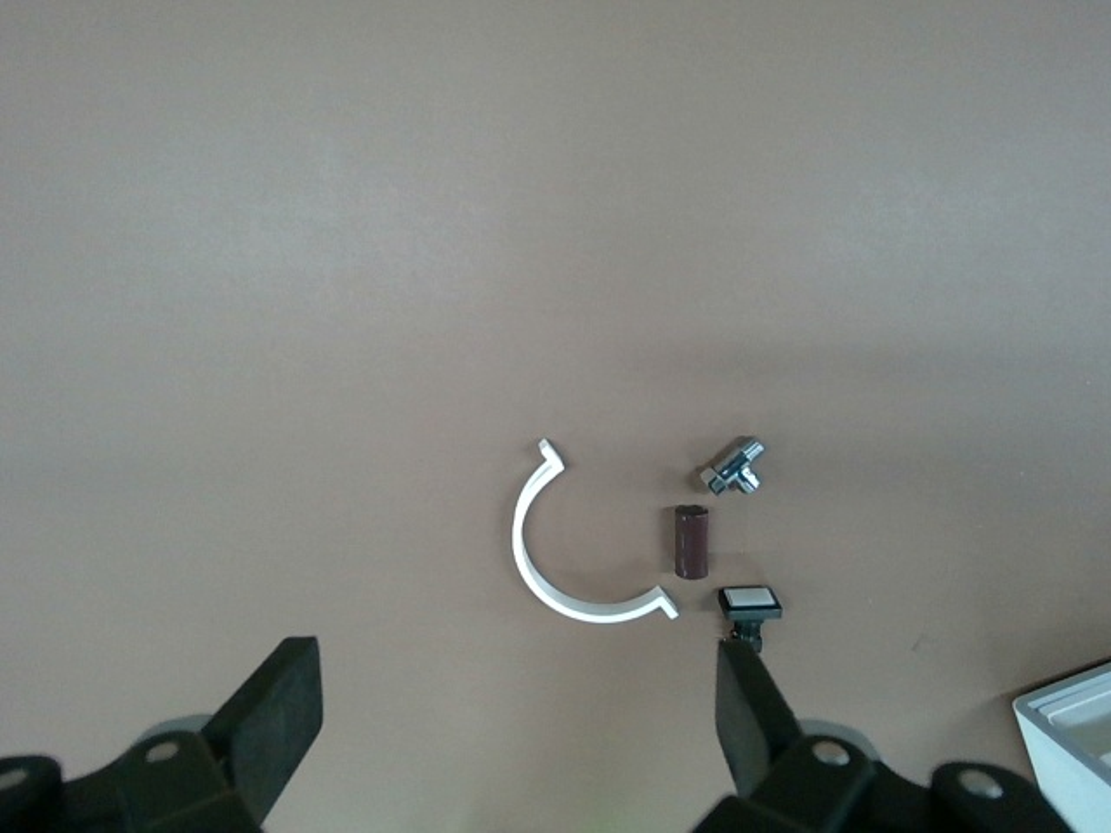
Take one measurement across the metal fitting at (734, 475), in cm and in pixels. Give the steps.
Physical span ≈ 5.7 cm
Endpoints: (713, 494), (763, 450)
Span in the image = √((763 - 713)² + (494 - 450)²) = 67 px
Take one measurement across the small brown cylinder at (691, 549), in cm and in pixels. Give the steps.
Physical span ≈ 6.6 cm
Endpoints: (691, 505), (691, 578)
Span in the image = 578 - 505 = 73 px
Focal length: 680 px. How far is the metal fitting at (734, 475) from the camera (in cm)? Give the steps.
Depth = focal length · physical span / span in the image = 680 · 5.7 / 67 = 57.9 cm
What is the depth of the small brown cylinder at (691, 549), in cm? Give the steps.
Depth = focal length · physical span / span in the image = 680 · 6.6 / 73 = 61.5 cm
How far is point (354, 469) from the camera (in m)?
0.596
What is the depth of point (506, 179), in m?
0.549
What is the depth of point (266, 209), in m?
0.550
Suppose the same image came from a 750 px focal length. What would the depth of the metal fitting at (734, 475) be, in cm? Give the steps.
Depth = focal length · physical span / span in the image = 750 · 5.7 / 67 = 63.8 cm
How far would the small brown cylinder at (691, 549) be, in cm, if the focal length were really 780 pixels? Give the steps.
Depth = focal length · physical span / span in the image = 780 · 6.6 / 73 = 70.5 cm
